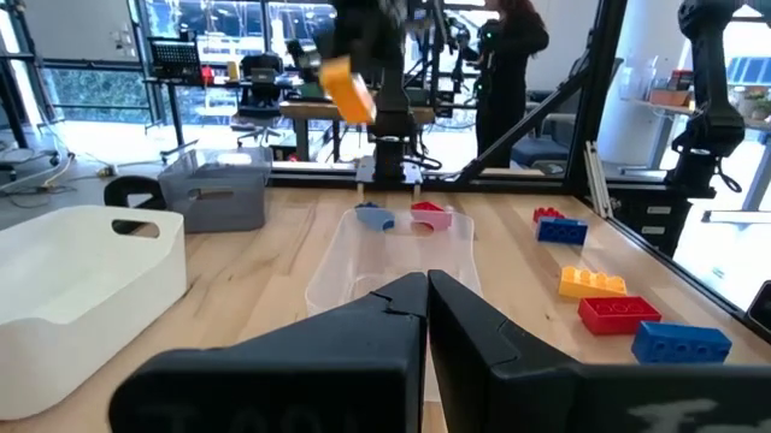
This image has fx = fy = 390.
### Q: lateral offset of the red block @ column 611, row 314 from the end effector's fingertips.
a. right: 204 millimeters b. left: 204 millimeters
a.

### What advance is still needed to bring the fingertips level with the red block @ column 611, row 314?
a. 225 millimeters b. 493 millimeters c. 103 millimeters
a.

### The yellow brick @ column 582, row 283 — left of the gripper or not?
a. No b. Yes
a.

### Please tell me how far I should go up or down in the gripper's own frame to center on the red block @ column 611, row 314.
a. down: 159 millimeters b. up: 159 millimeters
a.

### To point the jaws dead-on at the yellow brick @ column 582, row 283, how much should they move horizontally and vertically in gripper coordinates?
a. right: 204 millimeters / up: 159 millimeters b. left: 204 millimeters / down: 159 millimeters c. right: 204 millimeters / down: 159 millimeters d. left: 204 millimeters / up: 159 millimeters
c.

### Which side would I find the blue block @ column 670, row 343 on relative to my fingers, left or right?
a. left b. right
b.

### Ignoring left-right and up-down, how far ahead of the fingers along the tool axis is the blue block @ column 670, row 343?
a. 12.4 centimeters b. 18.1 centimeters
b.

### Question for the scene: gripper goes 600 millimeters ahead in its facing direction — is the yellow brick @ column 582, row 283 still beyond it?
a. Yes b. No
b.

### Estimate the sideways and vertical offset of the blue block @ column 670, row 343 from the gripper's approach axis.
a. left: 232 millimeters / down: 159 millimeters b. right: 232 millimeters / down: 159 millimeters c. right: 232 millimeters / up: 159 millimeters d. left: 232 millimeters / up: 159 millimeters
b.

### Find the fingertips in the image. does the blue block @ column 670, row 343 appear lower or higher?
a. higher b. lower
b.

